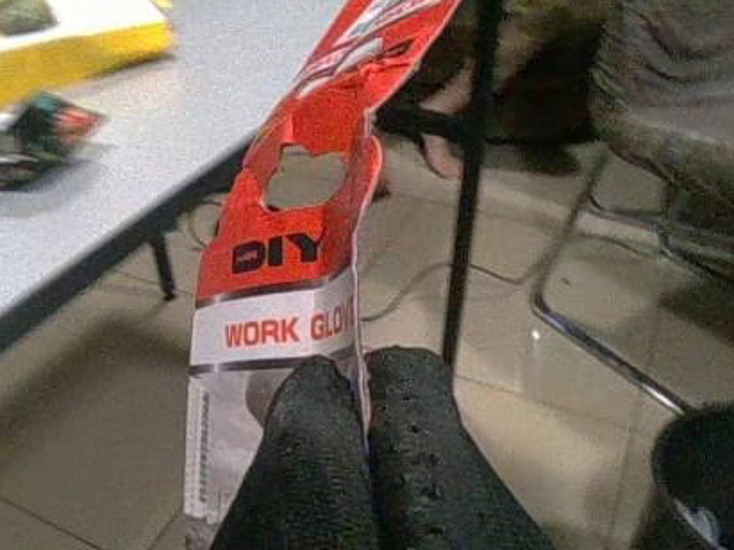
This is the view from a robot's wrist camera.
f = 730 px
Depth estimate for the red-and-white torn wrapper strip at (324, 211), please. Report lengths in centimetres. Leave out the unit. 11.3
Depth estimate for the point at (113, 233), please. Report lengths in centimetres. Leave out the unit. 30.3
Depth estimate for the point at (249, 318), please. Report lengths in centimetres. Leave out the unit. 11.6
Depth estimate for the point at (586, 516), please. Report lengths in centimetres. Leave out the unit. 100.9
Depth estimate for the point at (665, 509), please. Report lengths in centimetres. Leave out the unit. 78.0
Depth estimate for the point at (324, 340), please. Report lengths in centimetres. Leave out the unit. 10.5
